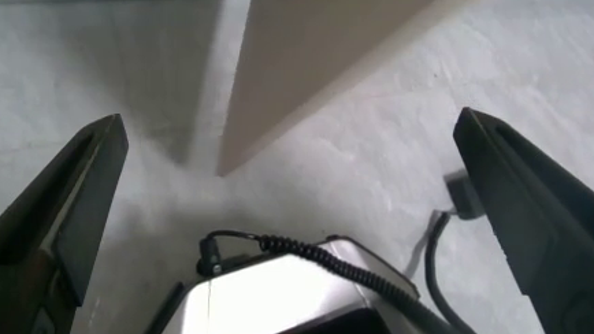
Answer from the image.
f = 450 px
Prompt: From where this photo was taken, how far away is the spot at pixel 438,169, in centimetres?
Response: Roughly 108.1 cm

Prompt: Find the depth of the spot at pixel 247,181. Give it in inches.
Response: Roughly 33.8 in

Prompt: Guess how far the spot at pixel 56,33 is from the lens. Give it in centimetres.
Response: Roughly 73.4 cm

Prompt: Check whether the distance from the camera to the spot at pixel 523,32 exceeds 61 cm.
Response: Yes

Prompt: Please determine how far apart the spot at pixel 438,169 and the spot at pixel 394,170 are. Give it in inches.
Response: Roughly 5.0 in

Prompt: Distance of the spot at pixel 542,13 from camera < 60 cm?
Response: No

